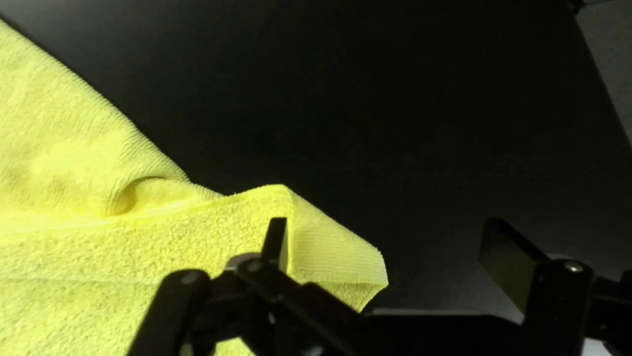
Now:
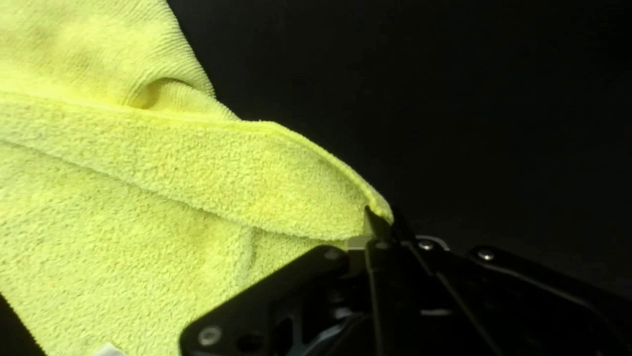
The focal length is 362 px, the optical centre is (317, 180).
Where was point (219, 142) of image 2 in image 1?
[206, 223]
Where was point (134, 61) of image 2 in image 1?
[104, 173]
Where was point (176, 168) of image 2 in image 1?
[172, 259]
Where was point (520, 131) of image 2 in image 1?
[482, 121]
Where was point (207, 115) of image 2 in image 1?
[186, 201]
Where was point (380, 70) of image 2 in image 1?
[335, 108]
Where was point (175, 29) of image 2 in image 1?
[133, 133]
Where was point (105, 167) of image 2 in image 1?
[107, 276]
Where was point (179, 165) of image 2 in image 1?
[174, 255]
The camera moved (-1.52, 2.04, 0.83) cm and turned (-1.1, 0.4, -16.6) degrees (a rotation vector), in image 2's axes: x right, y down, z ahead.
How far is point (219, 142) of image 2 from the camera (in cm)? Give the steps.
Same point in image 1: (206, 223)
Lens distortion: small
Corrected for the turn = (206, 223) rotated by (1.1, -0.4, 16.6) degrees = (197, 182)
Parallax in y = 182 - 142 = 40 px
Pixels from centre = 182 - 180 = 2 px
Depth = (focal length · move down - pixels from centre · move ahead) / parallax = (362 · 2.04 - 2 · 0.83) / 40 = (738.48 - 1.66) / 40 = 736.82 / 40 = 18.4 cm
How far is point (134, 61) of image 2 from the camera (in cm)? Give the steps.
Same point in image 1: (104, 173)
Lens distortion: small
Corrected for the turn = (104, 173) rotated by (1.1, -0.4, 16.6) degrees = (112, 105)
Parallax in y = 105 - 61 = 44 px
Pixels from centre = 105 - 180 = -75 px
Depth = (focal length · move down - pixels from centre · move ahead) / parallax = (362 · 2.04 - (-75) · 0.83) / 44 = (738.48 - (-62.25)) / 44 = 800.73 / 44 = 18.2 cm
